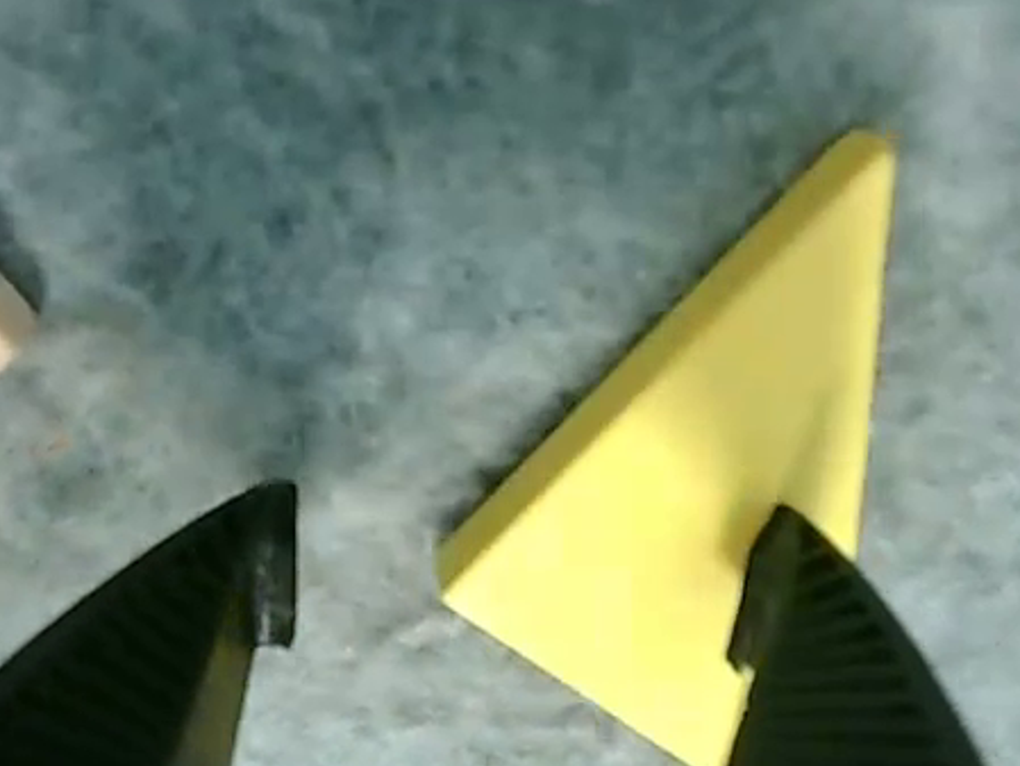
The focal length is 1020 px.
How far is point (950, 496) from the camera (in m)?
0.126
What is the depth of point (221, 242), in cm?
11.2
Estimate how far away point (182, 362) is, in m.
0.118
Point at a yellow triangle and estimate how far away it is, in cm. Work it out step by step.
Location: (600, 560)
Edge pixels: (567, 682), (892, 188)
Apparent size = √((892 − 567)² + (682 − 188)²) = 591 px
True size ≈ 6.8 cm
Depth = focal length × true size / apparent size = 1020 × 6.8 / 591 = 11.7 cm
